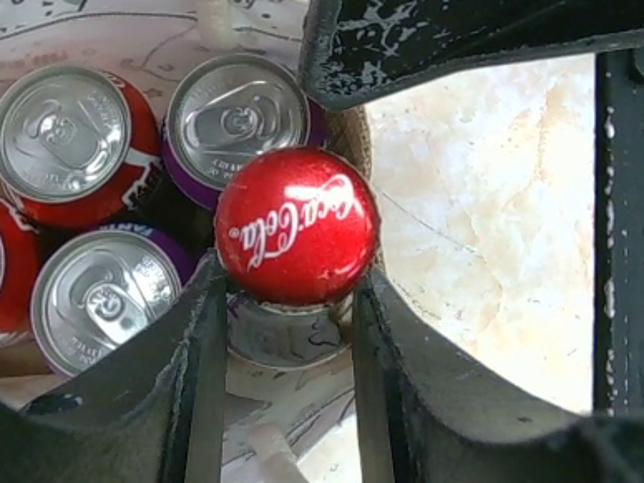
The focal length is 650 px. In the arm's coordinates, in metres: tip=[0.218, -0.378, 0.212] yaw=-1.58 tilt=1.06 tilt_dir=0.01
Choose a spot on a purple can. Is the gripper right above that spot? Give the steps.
Purple can: at (121, 273)
Going straight down, the gripper lands at: (294, 282)
Gap right in the image ~ -0.066 m
Gap up in the image ~ 0.008 m
Image right, in the arm's axes = (cos(yaw), sin(yaw)) = (cos(-1.58), sin(-1.58)) = (-0.009, -1.000)
Image up, in the arm's axes = (-sin(yaw), cos(yaw)) = (1.000, -0.009)
Move = gap right * image right + gap up * image up = -0.066 * (-0.009, -1.000) + 0.008 * (1.000, -0.009) = (0.009, 0.066) m
Target = tip + move = (0.218, -0.378) + (0.009, 0.066) = (0.227, -0.312) m
Length of the move = sqrt(0.009**2 + 0.066**2) = 0.067 m
Lined up (within 0.02 m)? 0.067 >= 0.02, so no
